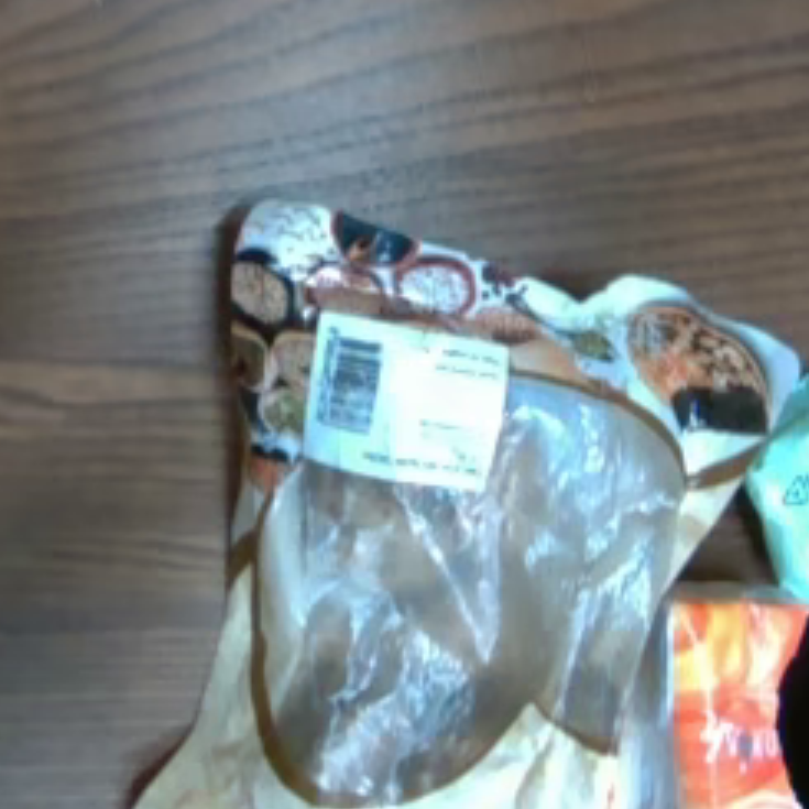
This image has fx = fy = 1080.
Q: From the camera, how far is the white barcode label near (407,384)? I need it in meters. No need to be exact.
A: 0.27 m
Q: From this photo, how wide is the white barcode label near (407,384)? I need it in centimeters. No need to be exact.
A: 5 cm
